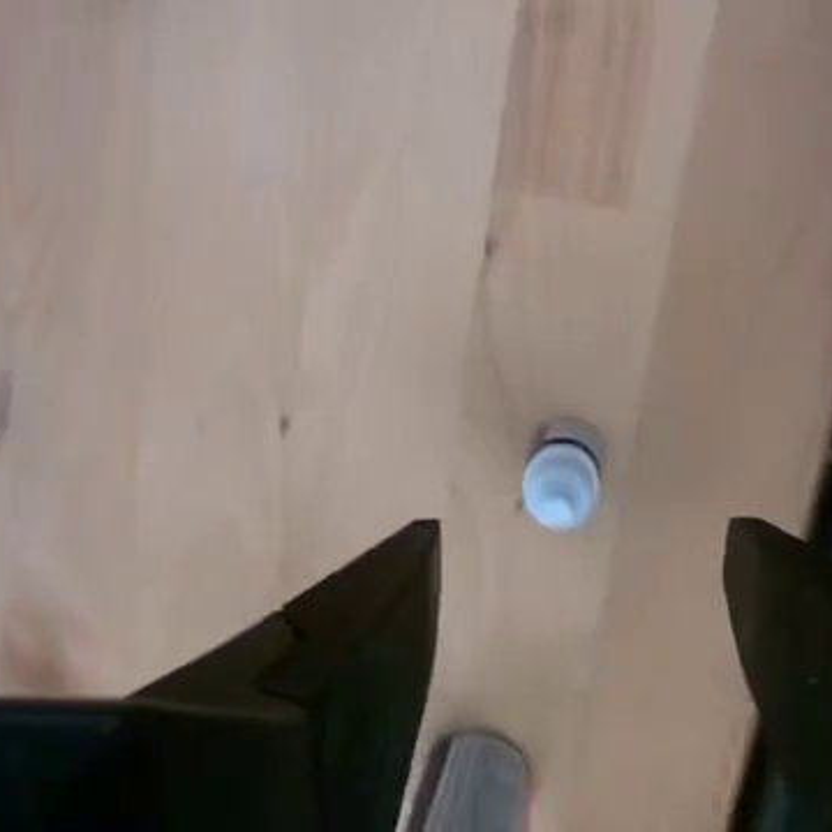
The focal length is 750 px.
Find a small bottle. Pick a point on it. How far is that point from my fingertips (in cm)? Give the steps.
Where the fingertips would meet: pixel (561, 555), depth ≈ 11.0 cm
Small bottle: pixel (560, 481), depth ≈ 17.1 cm
Forward = object depth − fingertip depth = 17.1 − 11.0 = 6.1 cm
Right of the fingertips ≈ 0.5 cm
Down from the fingertips ≈ -0.6 cm
Straight-line distance = √(forward² + right² + down²) = √(6.1² + 0.5² + (-0.6)²) = 6.1 cm
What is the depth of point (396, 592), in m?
0.08
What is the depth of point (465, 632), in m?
0.22
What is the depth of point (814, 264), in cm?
19.0
